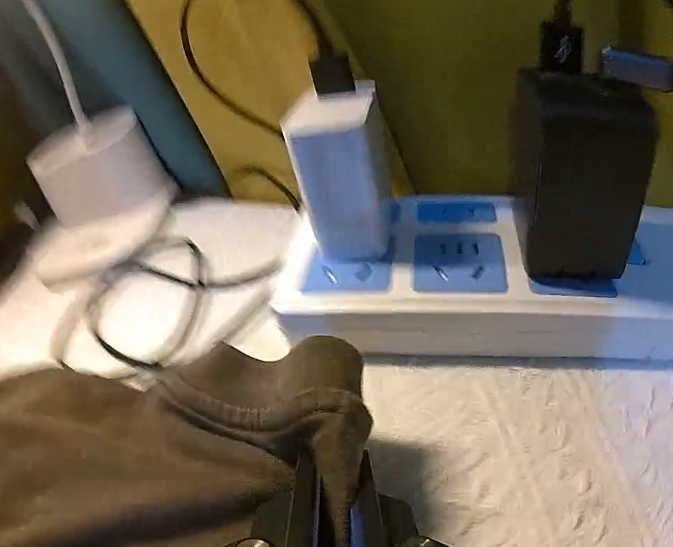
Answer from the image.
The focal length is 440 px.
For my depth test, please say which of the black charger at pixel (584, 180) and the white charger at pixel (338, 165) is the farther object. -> The white charger.
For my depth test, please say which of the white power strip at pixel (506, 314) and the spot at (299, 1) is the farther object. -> The spot at (299, 1).
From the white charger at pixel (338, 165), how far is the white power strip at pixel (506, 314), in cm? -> 7.5 centimeters.
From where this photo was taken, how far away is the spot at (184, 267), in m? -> 0.218 meters.
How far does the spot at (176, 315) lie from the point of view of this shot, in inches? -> 7.4 inches.
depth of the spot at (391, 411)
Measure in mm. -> 143 millimeters.
